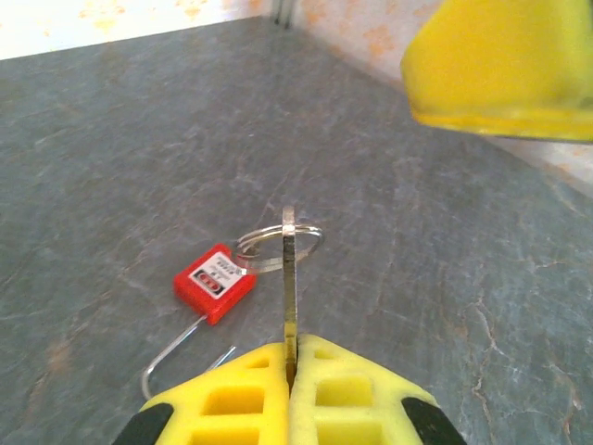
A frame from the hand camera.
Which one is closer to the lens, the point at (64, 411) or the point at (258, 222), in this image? point at (64, 411)
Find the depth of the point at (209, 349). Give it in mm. 237
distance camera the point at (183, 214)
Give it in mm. 309
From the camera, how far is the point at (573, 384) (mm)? 281
